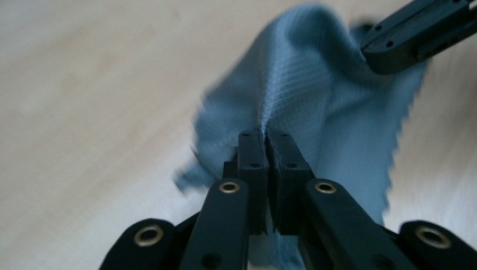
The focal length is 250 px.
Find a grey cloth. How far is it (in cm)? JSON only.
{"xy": [287, 89], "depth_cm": 10.9}
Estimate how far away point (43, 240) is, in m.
0.138
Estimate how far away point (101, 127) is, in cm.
17.9
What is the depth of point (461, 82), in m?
0.177
